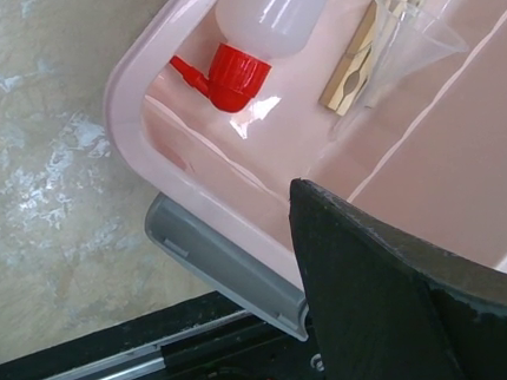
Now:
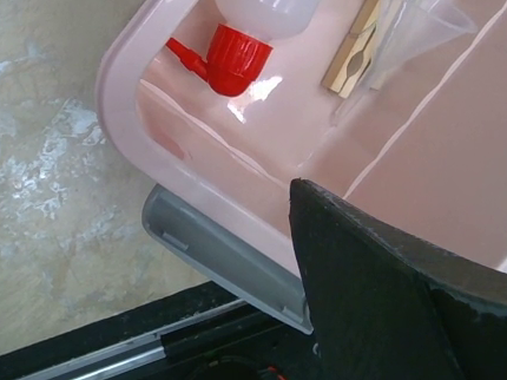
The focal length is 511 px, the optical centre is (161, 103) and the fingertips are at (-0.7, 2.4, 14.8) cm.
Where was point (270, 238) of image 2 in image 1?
[270, 249]
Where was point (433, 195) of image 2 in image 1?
[426, 208]
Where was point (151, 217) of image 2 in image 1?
[153, 224]
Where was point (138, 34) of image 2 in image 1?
[144, 51]
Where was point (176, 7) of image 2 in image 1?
[180, 27]
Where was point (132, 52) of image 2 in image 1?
[138, 68]
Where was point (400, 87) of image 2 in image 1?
[394, 105]
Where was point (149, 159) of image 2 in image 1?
[152, 169]
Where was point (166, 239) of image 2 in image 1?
[167, 246]
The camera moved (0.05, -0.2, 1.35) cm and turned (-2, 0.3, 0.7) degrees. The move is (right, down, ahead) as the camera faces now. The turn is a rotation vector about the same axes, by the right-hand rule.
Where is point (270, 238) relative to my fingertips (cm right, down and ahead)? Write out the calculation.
Same point in image 1: (270, 249)
Lens distortion: small, but the point shifts too little to triangulate reliably
Depth: about 20.4 cm
Right of the camera = (x - centre x) * depth / focal length = (270 - 161) * 20.4 / 511 = 4.4 cm
Down from the camera = (y - centre y) * depth / focal length = (238 - 103) * 20.4 / 511 = 5.4 cm
From the fingertips = (right, down, depth) - fingertips = (4.4, 5.4, 20.4) - (-0.7, 2.4, 14.8) = (5.1, 3.0, 5.6) cm
Is that point where the fingertips would close? no
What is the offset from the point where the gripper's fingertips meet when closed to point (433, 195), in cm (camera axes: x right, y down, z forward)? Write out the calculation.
Same point in image 1: (426, 208)
Lens distortion: small
Corrected for the turn = (426, 208) rotated by (2, -0.3, -0.7) degrees = (422, 186)
Shift in x = 422 - 433 = -11 px
Pixels from centre = 422 - 161 = 261 px
Depth = (focal length * move right - pixels from centre * move ahead) / shift = (511 * 0.05 - 261 * 1.35) / (-11) = (25.55 - 352.35) / (-11) = -326.8 / (-11) = 29.7 cm
Right of the camera: about 16.0 cm
Down from the camera: about 5.4 cm
From the fingertips = (right, down, depth) - fingertips = (16.0, 5.4, 29.7) - (-0.7, 2.4, 14.8) = (16.7, 3.0, 14.9) cm
Is that point where the fingertips would close? no
